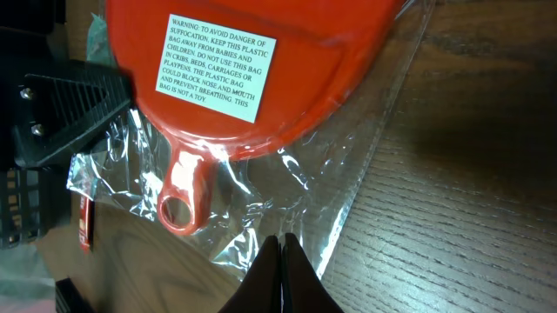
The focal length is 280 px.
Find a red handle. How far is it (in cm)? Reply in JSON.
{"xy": [190, 174], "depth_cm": 16.2}
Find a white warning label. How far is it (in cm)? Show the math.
Location: (215, 61)
Edges: (203, 106), (223, 27)
Size in pixels = sqrt((223 - 203)^2 + (106 - 27)^2) = 81 px
Actual size ≈ 3.8 cm
Depth = focal length * actual size / size in pixels = 280 * 3.8 / 81 = 13.1 cm
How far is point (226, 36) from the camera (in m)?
0.131
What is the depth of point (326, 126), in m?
0.157
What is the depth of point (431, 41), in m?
0.121
